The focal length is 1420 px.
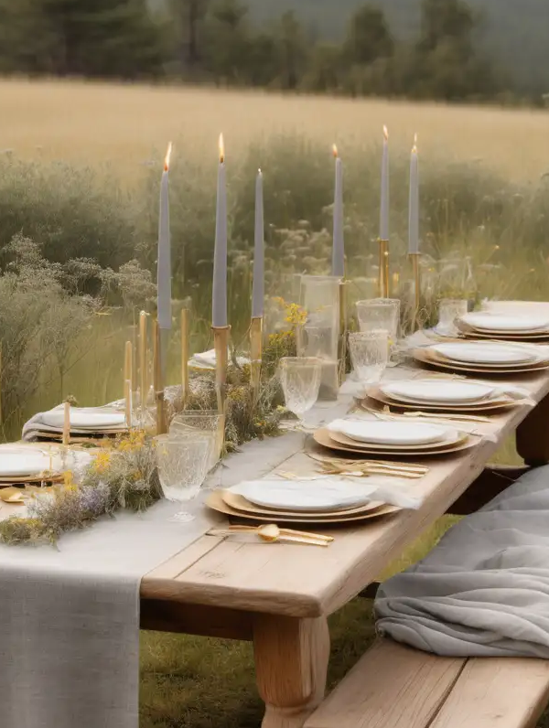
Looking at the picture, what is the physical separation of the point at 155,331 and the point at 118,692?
0.64 metres

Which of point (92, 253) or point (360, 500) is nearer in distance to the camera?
point (360, 500)

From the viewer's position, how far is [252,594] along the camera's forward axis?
6.21 feet

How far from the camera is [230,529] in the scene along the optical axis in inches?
84.4

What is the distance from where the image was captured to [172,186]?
7598mm

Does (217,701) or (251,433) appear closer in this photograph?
(251,433)

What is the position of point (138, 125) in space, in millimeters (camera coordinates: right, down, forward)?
(-918, -1611, 9602)

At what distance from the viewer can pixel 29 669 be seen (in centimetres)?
206

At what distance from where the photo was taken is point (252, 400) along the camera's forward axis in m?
2.68

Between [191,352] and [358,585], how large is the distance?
4.05 m

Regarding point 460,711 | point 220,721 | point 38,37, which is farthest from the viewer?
point 38,37

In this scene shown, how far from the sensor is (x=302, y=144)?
8.52 meters

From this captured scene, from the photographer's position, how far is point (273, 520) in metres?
2.16

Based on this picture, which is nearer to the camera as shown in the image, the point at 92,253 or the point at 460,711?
the point at 460,711

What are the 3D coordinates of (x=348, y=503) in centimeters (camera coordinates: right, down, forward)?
(11, 22, 219)

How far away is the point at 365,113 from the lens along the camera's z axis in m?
10.4

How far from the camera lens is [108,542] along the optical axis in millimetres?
2108

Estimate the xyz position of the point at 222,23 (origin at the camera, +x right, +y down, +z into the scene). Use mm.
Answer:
(-671, -4422, 18412)

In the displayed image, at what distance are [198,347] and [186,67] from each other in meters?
13.1

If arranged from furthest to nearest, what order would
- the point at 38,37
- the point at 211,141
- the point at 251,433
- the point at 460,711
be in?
the point at 38,37, the point at 211,141, the point at 251,433, the point at 460,711

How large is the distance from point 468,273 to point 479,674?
2.06m

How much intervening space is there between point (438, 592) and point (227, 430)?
0.48m

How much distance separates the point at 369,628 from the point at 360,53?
1490cm
